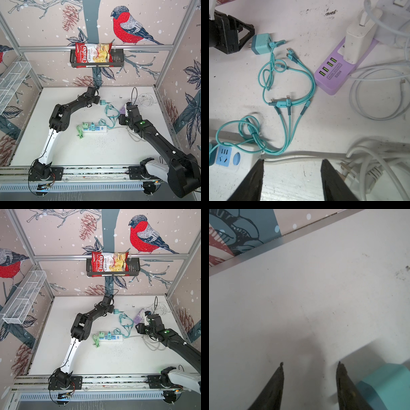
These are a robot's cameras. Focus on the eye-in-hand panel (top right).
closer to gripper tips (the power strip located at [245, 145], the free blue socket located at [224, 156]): power strip
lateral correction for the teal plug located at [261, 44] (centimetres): left 7.3
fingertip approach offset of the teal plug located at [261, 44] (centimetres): 24.7
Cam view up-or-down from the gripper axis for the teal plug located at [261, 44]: up
